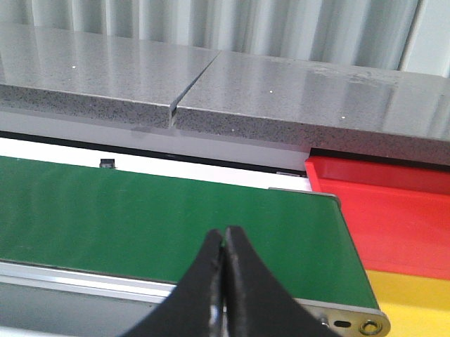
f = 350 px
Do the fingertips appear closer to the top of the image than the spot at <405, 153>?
no
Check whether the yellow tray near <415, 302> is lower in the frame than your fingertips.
yes
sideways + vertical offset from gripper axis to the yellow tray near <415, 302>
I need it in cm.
18.1 centimeters right; 17.5 centimeters down
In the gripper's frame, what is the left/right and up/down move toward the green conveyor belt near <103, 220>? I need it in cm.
10.8 centimeters left; 8.5 centimeters down
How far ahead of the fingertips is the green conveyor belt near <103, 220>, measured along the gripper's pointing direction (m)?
0.167 meters
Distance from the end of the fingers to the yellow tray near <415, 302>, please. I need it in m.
0.304 meters
